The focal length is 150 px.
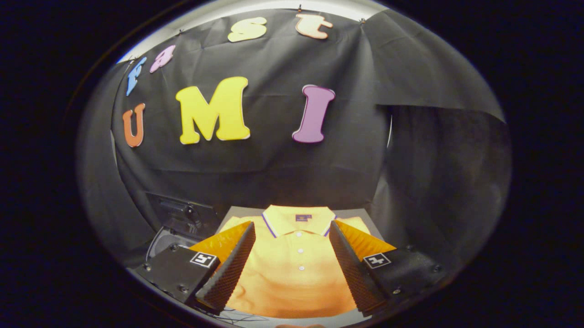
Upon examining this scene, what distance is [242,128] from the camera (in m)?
0.563

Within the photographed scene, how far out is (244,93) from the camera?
0.495 m

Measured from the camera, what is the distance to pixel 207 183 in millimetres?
665

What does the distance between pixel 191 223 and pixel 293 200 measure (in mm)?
517

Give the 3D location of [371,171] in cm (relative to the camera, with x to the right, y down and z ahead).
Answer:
(35.9, 3.2, 63.6)

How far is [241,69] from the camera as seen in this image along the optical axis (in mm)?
438

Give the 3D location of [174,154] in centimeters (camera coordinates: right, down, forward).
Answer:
(-64.7, -6.7, 57.3)

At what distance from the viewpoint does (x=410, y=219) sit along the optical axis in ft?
1.392

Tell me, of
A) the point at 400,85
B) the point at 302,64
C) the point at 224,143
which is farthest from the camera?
the point at 224,143

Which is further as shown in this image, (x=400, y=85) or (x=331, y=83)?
(x=331, y=83)

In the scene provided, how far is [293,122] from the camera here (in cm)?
58.3

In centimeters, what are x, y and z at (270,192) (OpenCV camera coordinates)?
(-12.8, 15.6, 72.7)

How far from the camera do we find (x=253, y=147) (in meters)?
0.616

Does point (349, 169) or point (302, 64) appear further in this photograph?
point (349, 169)

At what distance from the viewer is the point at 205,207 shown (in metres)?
0.346

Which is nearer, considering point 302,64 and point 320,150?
point 302,64

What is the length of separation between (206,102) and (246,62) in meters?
0.257

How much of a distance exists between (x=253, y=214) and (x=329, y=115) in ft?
1.666

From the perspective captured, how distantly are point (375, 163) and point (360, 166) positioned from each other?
76 millimetres

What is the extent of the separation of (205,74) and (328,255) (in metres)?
0.798

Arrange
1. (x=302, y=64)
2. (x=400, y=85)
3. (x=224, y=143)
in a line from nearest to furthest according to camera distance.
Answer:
(x=400, y=85)
(x=302, y=64)
(x=224, y=143)

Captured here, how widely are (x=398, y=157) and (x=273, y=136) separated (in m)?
0.551

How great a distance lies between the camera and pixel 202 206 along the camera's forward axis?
0.345 metres
